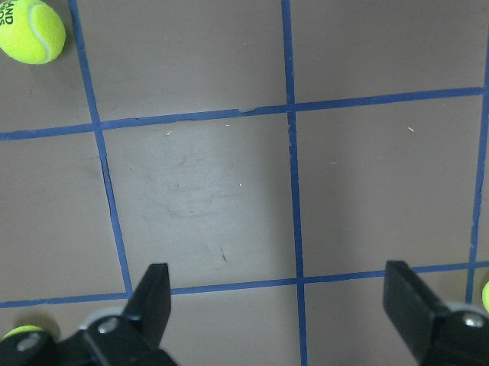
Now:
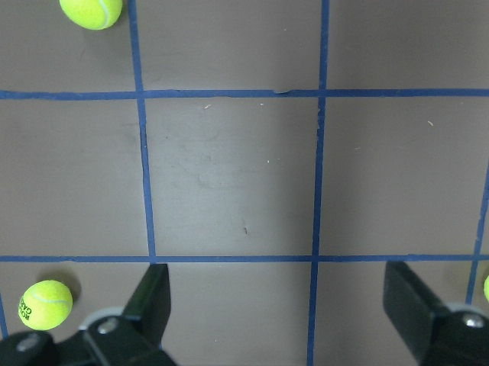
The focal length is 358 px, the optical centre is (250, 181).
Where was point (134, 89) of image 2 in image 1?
[90, 121]
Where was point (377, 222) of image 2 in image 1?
[363, 238]
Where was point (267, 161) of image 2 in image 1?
[240, 184]
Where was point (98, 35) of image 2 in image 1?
[45, 68]
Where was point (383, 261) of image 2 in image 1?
[373, 277]
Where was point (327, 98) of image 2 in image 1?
[297, 113]
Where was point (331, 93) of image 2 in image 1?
[301, 107]
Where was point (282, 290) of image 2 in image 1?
[269, 315]
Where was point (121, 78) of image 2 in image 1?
[75, 111]
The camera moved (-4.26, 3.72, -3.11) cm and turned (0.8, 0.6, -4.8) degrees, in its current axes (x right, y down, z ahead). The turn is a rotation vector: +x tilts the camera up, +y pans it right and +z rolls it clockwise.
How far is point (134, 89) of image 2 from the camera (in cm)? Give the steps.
Same point in image 1: (90, 121)
Lens distortion: small
Corrected for the turn = (90, 121) rotated by (-0.8, -0.6, 4.8) degrees = (91, 113)
Disparity in x = 91 − 134 = -43 px
Pixels from centre = 91 − 250 = -159 px
Depth = (focal length × move right − pixels from centre × move ahead) ÷ disparity = (358 × (-4.26) − (-159) × (-3.11)) ÷ (-43) = (-1525.08 − 494.49) ÷ (-43) = -2019.57 ÷ (-43) = 47.0 cm
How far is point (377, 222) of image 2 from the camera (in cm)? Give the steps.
Same point in image 1: (363, 238)
Lens distortion: small
Corrected for the turn = (363, 238) rotated by (-0.8, -0.6, 4.8) degrees = (354, 252)
Disparity in y = 252 − 222 = 30 px
Pixels from centre = 252 − 181 = 71 px
Depth = (focal length × move down − pixels from centre × move ahead) ÷ disparity = (358 × 3.72 − 71 × (-3.11)) ÷ 30 = (1331.76 − (-220.81)) ÷ 30 = 1552.57 ÷ 30 = 51.8 cm
